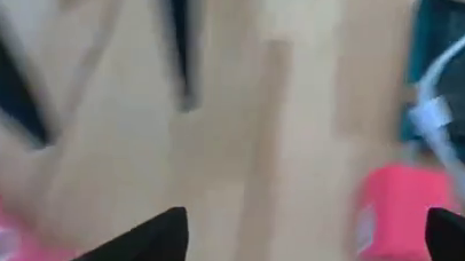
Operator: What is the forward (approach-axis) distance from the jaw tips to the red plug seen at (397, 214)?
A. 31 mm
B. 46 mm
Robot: B
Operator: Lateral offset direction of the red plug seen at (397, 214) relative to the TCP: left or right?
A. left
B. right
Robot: B
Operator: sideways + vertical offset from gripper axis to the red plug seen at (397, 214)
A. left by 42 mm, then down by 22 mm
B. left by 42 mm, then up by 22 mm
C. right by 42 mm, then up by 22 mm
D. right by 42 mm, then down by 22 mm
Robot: D
